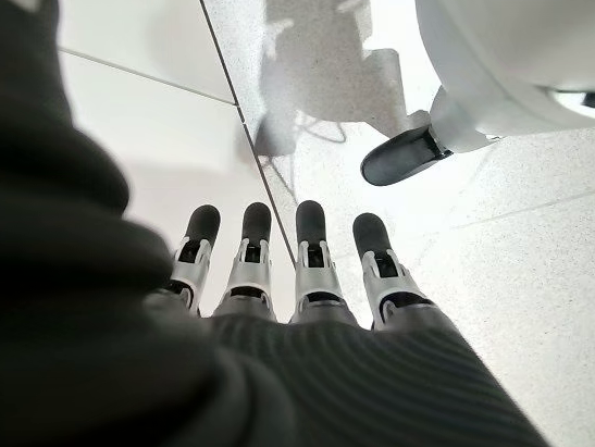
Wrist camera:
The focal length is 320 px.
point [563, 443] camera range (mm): 580
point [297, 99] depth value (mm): 539
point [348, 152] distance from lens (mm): 545
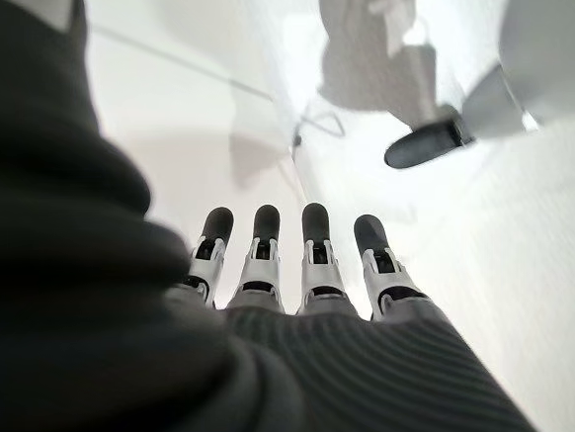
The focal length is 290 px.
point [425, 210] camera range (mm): 544
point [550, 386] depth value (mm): 563
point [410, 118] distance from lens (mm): 515
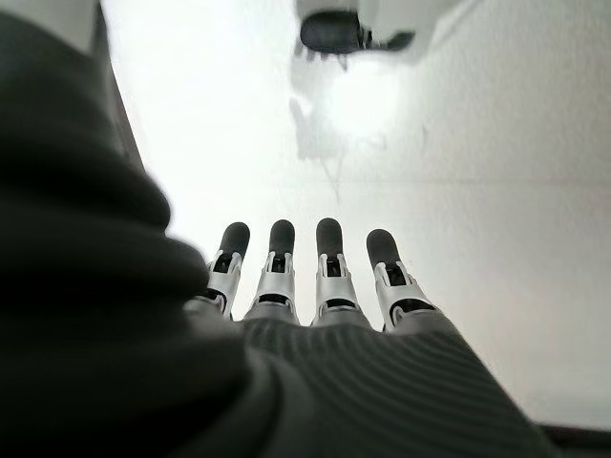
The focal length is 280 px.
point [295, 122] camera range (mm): 558
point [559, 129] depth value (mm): 476
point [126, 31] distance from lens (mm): 531
